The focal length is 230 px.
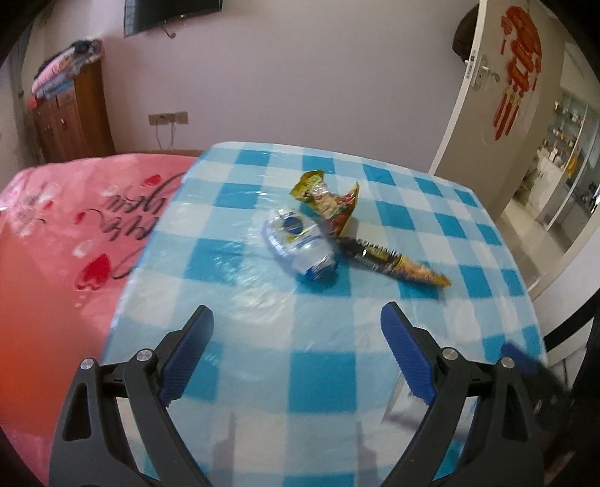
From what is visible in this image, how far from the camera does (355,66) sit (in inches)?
37.68

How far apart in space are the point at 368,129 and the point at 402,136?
0.752 ft

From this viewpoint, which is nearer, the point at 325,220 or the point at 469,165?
the point at 325,220

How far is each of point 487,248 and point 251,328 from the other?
0.40 metres

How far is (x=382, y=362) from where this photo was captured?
0.584 ft

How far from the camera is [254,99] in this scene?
46.10 inches

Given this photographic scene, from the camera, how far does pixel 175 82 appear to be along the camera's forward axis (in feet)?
3.48

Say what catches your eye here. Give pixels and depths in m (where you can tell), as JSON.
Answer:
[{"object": "blue-checked table", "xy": [323, 374], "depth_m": 0.169}, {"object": "wooden dresser", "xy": [71, 112]}, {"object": "pink bedspread", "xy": [93, 224]}, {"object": "crumpled white-and-blue wrapper", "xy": [297, 245], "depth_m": 0.234}, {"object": "open doorway", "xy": [563, 150]}, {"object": "yellow-green snack bag", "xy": [326, 198], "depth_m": 0.259}]

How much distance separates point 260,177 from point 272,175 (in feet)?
0.06

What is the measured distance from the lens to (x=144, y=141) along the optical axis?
4.510ft

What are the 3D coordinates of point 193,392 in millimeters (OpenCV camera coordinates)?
(-83, 118, 144)

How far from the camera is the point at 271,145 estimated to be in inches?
16.27

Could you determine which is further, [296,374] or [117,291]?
[117,291]

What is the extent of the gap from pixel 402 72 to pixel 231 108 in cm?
105.6

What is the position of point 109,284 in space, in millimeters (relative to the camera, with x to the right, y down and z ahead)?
(-322, 68, 295)

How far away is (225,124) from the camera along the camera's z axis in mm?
1305

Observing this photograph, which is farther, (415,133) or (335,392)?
(415,133)

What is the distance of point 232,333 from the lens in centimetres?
18.4
